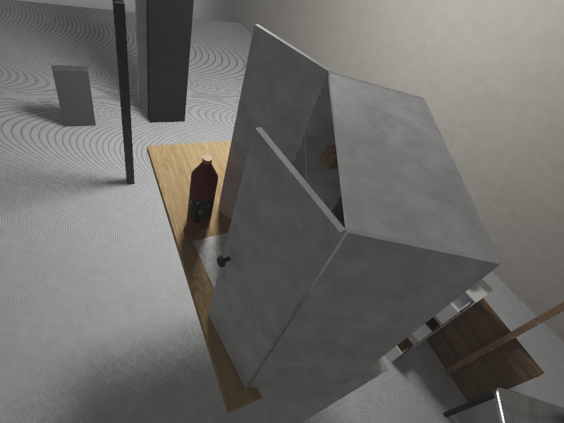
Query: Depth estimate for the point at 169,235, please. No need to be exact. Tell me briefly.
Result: About 2.4 meters from the camera.
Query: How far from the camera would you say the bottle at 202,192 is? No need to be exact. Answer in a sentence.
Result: The camera is 1.2 meters from the bottle at 202,192.
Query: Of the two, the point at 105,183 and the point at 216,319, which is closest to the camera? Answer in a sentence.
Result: I'd say the point at 216,319.
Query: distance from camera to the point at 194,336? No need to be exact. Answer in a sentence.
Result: The camera is 2.0 meters from the point at 194,336.
